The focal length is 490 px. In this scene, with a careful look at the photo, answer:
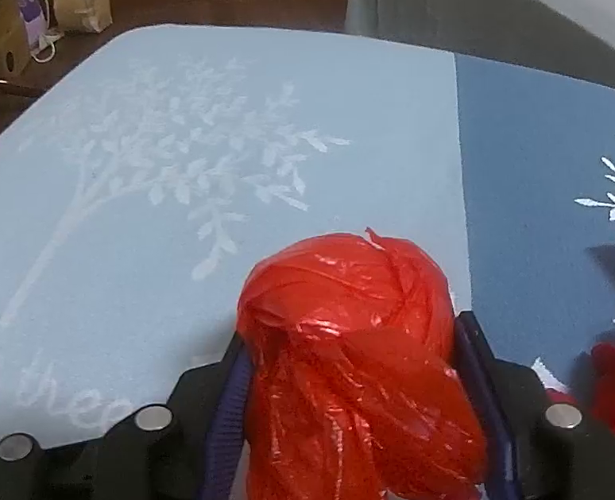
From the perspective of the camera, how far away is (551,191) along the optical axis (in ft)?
0.755

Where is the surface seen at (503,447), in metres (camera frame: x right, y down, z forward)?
(0.032, 0.034, 0.072)

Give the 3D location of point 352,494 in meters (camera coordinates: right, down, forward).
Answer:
(0.007, 0.047, 0.084)

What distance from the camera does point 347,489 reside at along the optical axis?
0.084 m

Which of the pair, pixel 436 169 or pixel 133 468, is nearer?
pixel 133 468

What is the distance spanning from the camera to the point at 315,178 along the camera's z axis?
23.0 centimetres

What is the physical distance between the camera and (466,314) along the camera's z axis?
10.9 centimetres

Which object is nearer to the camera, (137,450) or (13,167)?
(137,450)

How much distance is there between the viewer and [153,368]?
0.158m

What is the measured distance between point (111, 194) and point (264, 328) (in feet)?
0.485

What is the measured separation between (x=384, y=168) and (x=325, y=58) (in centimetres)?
12.5

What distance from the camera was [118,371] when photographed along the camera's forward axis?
155mm

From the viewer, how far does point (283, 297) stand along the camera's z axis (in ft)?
0.340

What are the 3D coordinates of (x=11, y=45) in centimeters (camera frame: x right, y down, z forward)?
(-98.8, -62.5, 127.3)

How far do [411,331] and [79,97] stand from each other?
0.886ft

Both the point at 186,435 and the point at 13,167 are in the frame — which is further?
the point at 13,167

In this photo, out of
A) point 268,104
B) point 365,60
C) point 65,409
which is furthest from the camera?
point 365,60

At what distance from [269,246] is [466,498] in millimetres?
134

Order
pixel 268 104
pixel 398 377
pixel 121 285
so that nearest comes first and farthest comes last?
pixel 398 377 → pixel 121 285 → pixel 268 104

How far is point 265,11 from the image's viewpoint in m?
1.793

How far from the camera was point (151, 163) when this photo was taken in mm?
233

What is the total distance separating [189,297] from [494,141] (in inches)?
7.43

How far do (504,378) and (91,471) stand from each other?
0.077 metres
